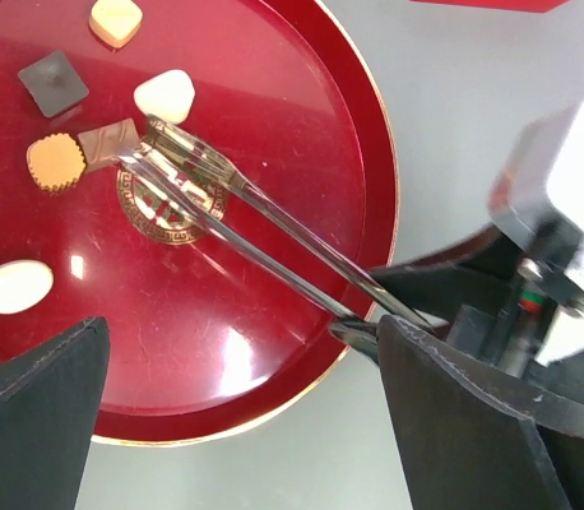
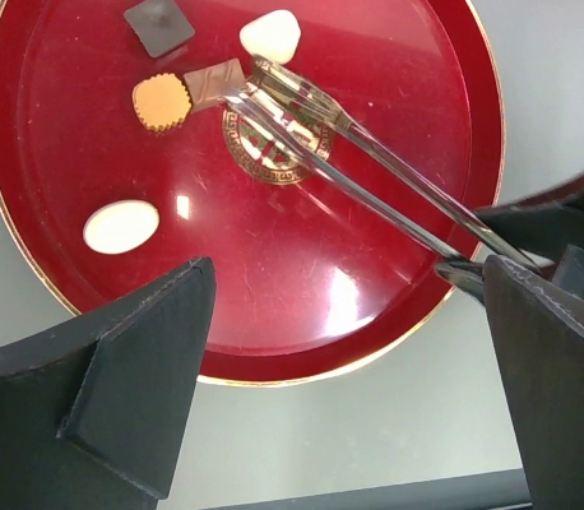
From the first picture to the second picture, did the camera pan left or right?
left
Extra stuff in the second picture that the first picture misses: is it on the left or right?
left
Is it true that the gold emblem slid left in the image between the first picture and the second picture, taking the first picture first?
no
